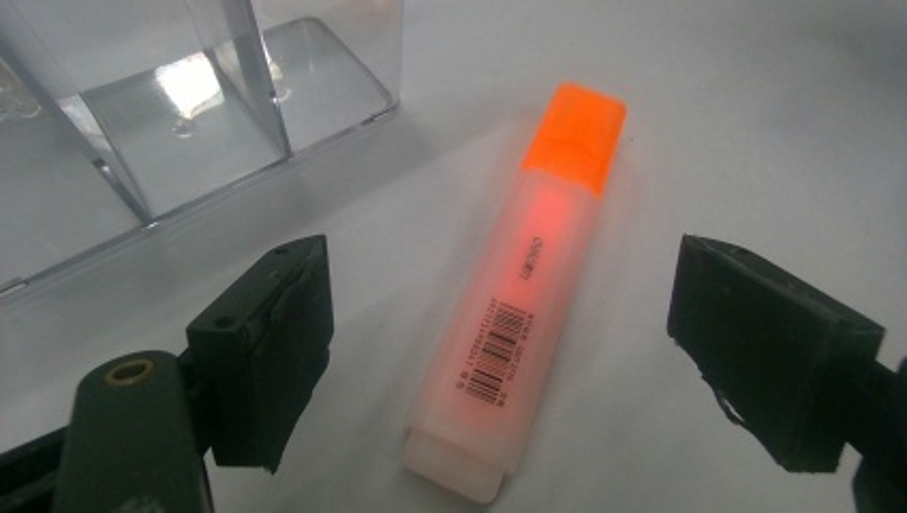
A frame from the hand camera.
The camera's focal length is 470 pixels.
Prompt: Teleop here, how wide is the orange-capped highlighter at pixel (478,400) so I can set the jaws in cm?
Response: Approximately 2.3 cm.

